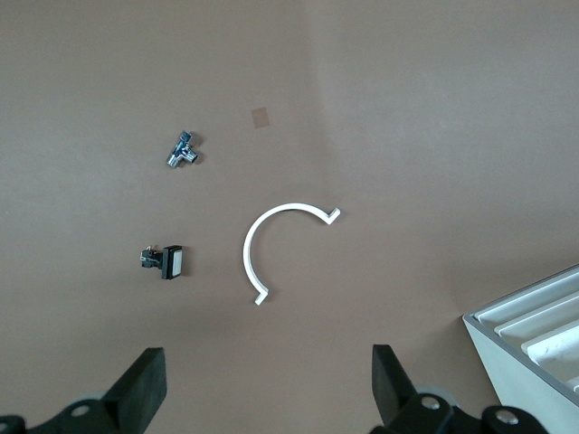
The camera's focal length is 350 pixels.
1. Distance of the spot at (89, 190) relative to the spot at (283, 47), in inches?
Roughly 15.2 in.
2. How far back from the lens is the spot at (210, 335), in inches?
Roughly 23.1 in.
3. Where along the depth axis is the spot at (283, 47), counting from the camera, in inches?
Roughly 21.4 in.
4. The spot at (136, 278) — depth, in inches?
Roughly 22.8 in.
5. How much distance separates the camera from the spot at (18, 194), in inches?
Roughly 22.3 in.
